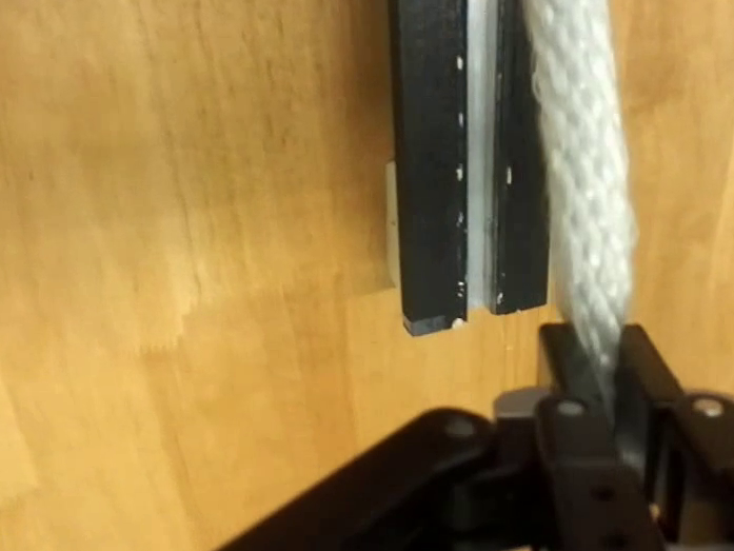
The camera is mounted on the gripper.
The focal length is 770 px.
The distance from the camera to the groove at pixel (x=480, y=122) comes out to 304 mm.
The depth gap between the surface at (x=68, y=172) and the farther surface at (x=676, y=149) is 82 mm.
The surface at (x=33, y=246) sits 336 mm from the camera.
